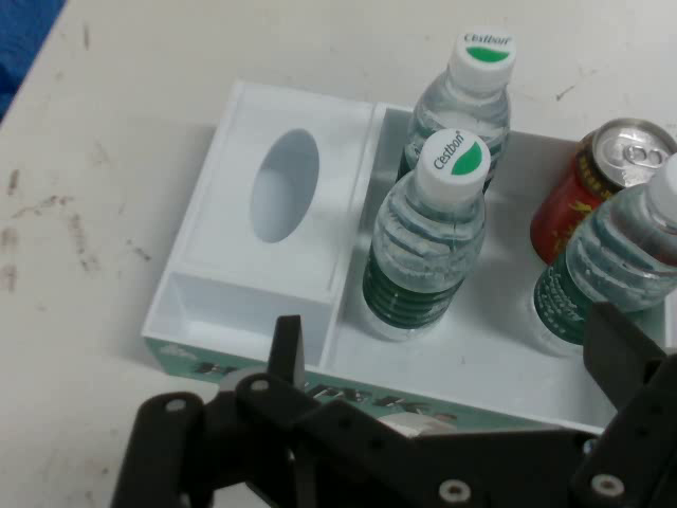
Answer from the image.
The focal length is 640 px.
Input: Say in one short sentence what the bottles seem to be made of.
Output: The bottles seem to be made of clear plastic.
Input: What depth would a depth sensor at the camera report for the can @ (586, 189)?
Output: 386 mm
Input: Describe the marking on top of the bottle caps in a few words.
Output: Green shape with "C'estbon" lettering
Input: Need to know if the point at (337, 30) is further from the camera than the point at (144, 387). Answer yes or no.
Output: yes
Input: Which is nearer in depth, the point at (239, 110) or the point at (529, 21)?
Output: the point at (239, 110)
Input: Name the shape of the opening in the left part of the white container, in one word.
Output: Oval
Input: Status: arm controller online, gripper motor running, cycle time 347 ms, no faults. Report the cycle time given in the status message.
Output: 347 ms
